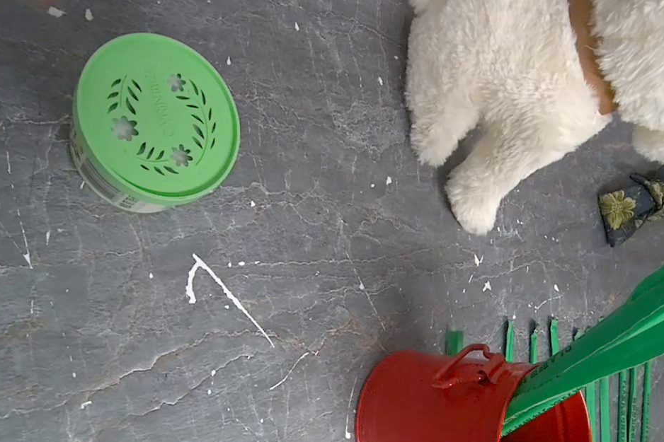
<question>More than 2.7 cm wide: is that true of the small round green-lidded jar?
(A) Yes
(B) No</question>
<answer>(A)</answer>
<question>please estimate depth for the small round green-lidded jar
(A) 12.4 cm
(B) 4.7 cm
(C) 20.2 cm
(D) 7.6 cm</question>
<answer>(C)</answer>
